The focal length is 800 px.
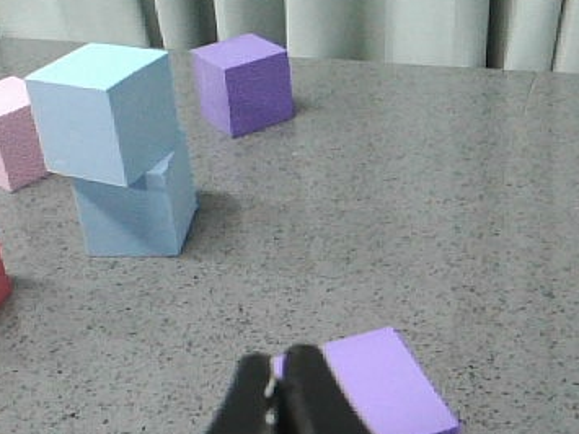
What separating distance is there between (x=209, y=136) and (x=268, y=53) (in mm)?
82

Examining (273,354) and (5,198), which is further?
(5,198)

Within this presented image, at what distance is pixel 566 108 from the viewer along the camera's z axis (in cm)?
64.9

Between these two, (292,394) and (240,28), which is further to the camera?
(240,28)

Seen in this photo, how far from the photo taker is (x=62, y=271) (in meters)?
0.501

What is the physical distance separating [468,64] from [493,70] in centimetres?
2.8

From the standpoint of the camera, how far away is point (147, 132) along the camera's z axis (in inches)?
18.46

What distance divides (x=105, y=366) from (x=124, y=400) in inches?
1.16

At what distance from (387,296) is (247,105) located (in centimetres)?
24.4

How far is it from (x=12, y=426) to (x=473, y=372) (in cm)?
22.6

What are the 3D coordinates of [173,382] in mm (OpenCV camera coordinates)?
(-59, 84, 409)

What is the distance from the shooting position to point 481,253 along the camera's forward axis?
19.12 inches

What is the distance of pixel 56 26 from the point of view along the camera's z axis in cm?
89.2

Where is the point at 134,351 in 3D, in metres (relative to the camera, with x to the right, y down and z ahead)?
(-0.083, 0.072, 0.431)

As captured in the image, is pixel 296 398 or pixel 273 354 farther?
pixel 273 354

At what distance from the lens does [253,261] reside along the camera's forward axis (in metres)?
0.496

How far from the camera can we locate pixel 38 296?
18.93 inches

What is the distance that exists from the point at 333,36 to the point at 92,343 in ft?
1.503

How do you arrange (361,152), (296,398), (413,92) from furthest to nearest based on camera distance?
(413,92) → (361,152) → (296,398)

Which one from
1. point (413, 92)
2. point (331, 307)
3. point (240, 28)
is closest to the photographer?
point (331, 307)

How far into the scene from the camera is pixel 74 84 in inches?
17.28

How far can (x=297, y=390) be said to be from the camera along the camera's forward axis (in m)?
0.101

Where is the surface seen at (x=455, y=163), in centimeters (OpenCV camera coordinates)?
(12.0, -3.8, 58.3)
